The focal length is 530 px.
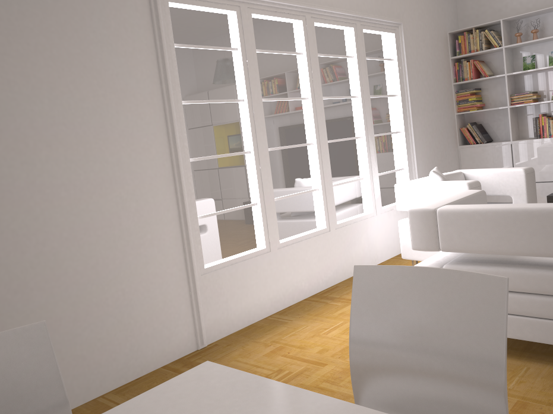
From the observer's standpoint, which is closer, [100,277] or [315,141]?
[100,277]

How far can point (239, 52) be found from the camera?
401cm

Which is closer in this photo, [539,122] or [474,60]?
[539,122]

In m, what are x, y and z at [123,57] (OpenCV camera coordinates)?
(-0.95, -0.93, 3.24)

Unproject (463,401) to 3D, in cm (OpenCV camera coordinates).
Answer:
(50, 53, 144)

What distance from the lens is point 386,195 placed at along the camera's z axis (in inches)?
221

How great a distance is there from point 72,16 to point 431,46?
4.61 meters

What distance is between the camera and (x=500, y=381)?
135 cm

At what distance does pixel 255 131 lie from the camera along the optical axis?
4095mm

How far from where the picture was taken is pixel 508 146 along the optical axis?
21.0 feet

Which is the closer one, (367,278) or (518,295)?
(367,278)

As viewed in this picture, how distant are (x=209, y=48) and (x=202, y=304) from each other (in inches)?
72.6

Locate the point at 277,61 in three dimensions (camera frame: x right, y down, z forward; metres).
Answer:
(0.01, -1.21, 4.36)

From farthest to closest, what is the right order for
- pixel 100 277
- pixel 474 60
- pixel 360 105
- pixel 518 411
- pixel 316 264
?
pixel 474 60 → pixel 360 105 → pixel 316 264 → pixel 100 277 → pixel 518 411

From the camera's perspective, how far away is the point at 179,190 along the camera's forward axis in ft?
11.6

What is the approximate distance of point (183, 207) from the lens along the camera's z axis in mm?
3545

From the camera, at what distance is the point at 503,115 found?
21.9 ft

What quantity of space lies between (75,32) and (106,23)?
22 cm

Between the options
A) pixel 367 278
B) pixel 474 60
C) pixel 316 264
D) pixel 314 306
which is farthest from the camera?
pixel 474 60

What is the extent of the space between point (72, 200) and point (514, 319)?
254 cm

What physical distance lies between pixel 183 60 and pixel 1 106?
1311mm

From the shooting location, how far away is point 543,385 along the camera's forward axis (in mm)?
2637

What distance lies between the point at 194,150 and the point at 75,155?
2.99ft
